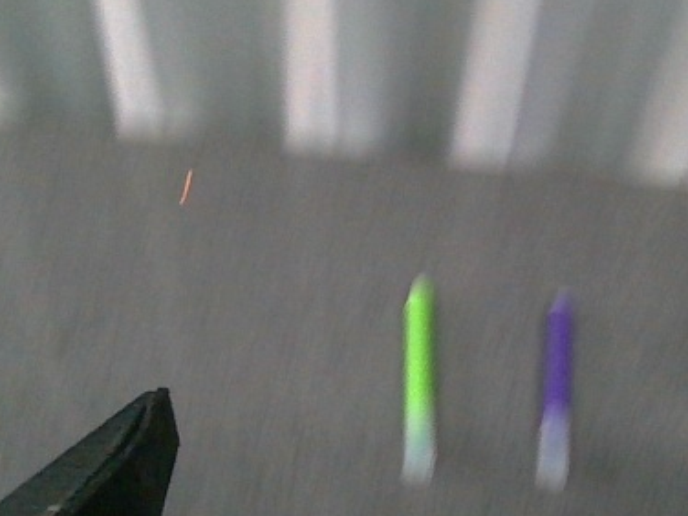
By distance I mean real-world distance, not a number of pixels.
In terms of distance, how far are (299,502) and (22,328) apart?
0.700ft

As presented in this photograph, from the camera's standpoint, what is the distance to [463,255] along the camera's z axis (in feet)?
1.731

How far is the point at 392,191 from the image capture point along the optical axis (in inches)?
23.28

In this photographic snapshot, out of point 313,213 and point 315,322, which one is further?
point 313,213

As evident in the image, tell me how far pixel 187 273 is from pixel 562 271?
0.263 metres

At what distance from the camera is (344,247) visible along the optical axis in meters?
0.531

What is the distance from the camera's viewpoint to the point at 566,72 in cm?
58.6

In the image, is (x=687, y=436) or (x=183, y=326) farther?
(x=183, y=326)

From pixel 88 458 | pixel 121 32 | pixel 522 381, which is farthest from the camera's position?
pixel 121 32

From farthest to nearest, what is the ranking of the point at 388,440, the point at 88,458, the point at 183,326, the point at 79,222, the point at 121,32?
1. the point at 121,32
2. the point at 79,222
3. the point at 183,326
4. the point at 388,440
5. the point at 88,458

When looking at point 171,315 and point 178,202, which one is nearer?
point 171,315

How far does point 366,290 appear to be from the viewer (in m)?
0.496

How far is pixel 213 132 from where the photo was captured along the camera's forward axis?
26.81 inches

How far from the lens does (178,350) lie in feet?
1.474

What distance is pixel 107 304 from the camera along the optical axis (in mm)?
481

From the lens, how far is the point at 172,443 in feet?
0.340

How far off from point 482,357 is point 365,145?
0.271 m

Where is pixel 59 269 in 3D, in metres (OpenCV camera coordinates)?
(-0.191, 0.008, 0.507)

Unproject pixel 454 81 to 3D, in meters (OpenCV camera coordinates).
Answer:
(0.094, -0.148, 0.611)

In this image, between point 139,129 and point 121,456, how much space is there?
61.2cm

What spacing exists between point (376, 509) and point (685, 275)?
300 millimetres

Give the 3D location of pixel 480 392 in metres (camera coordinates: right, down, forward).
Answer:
(0.081, 0.079, 0.426)

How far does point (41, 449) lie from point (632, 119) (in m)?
0.526
